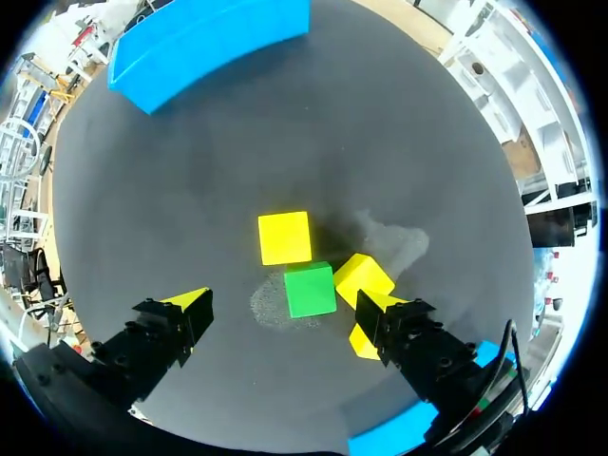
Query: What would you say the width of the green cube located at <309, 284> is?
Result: 2.8 cm
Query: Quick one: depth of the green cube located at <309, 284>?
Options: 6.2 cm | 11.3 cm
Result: 11.3 cm
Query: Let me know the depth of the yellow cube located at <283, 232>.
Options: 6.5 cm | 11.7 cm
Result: 11.7 cm
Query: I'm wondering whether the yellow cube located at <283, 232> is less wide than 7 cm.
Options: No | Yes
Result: Yes
